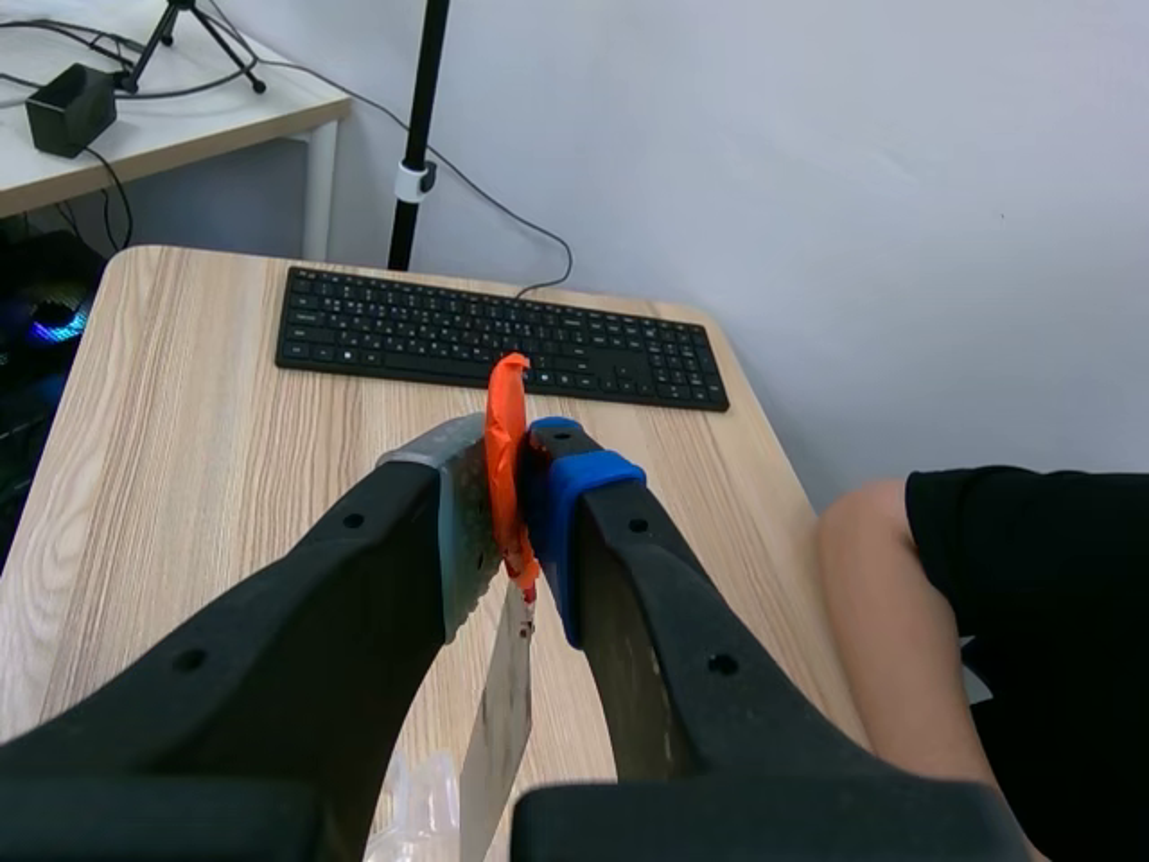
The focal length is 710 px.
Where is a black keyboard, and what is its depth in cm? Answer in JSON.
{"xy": [349, 324], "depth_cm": 59.7}
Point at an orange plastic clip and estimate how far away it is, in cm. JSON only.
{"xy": [505, 431], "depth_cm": 11.7}
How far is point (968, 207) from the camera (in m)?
0.621
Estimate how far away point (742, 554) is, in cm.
57.9
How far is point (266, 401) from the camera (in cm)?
53.5
